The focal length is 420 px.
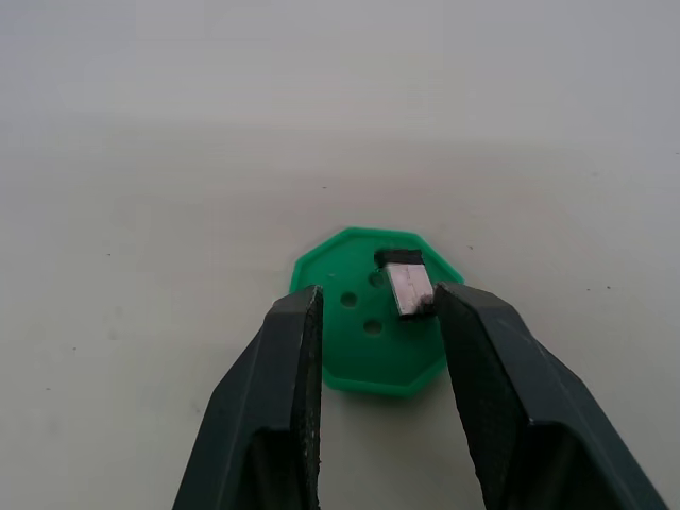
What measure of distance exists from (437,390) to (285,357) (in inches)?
1.80

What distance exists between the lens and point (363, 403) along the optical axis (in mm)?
96

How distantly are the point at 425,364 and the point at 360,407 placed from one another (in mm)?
18

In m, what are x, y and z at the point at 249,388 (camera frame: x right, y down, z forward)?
(-0.014, 0.019, 0.062)

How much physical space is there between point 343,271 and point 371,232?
15 mm

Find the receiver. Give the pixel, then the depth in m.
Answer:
(409, 290), 0.105 m

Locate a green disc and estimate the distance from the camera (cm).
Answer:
[372, 320], 10.7 cm

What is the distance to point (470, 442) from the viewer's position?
0.075 m

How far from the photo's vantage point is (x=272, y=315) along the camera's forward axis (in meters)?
0.075

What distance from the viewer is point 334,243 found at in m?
0.120

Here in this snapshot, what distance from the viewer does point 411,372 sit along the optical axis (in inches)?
3.84

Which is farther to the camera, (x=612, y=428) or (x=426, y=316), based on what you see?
(x=426, y=316)

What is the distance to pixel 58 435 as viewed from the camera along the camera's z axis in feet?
0.318

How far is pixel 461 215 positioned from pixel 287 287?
57 millimetres

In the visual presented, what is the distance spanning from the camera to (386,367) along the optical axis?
99 mm

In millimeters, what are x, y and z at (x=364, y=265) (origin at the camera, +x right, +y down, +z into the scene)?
(6, 2, 116)

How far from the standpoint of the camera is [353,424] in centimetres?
9.1
